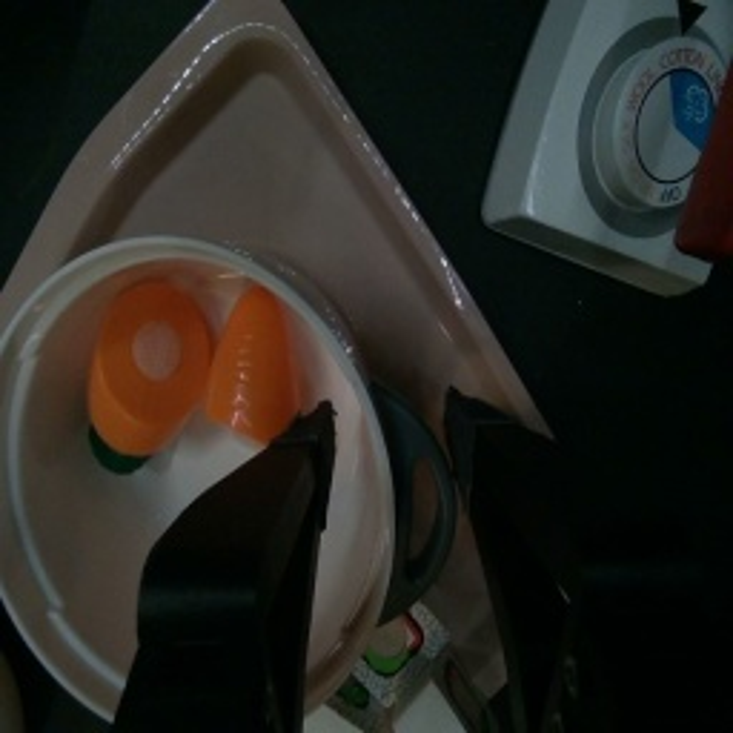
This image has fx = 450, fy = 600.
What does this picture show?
A black gripper is positioned around the rim of a white pot holding orange toy carrot pieces, which rests on a pale tray in dim light.

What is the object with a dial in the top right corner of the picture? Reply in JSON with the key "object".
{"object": "clothes iron"}

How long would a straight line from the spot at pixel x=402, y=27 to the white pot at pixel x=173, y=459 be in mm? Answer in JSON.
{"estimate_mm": 144}

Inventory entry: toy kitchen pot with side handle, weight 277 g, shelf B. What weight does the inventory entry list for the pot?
277 g

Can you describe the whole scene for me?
A white pot with a dark handle sits on a pale pinkish tray, with orange toy carrot pieces inside it. Two black gripper fingers reach in from the bottom, one on either side of the pot's rim. The surface around the tray is very dark, and a grey appliance with a fabric-setting dial is at the upper right.

